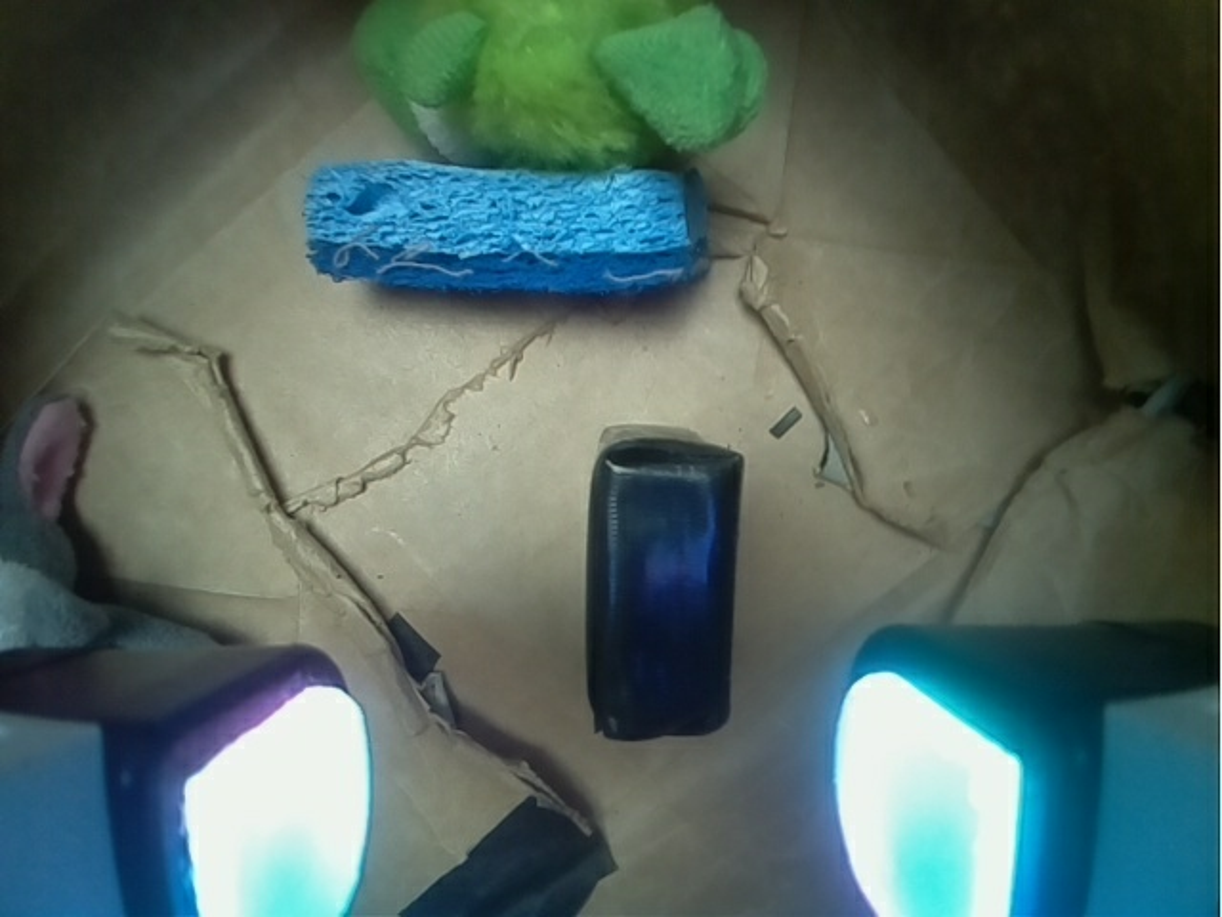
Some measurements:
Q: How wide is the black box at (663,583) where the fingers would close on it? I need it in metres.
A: 0.023 m
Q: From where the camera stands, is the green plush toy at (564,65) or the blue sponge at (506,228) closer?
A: The green plush toy
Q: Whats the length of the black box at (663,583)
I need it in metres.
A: 0.048 m
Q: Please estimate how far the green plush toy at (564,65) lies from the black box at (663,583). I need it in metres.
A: 0.076 m
